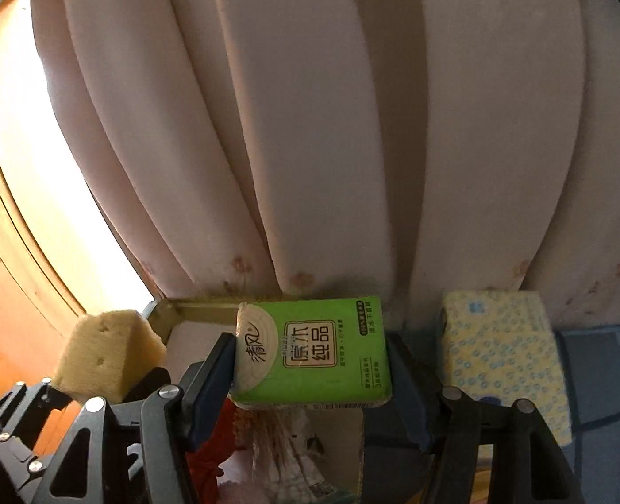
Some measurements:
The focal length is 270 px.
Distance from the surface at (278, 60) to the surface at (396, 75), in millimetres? ~52 mm
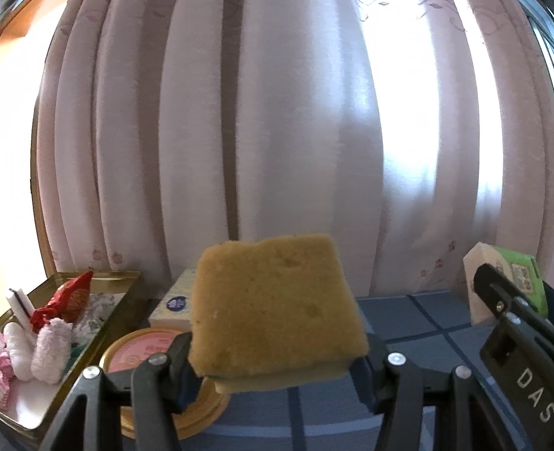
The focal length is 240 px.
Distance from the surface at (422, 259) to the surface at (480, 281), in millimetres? ~265 mm
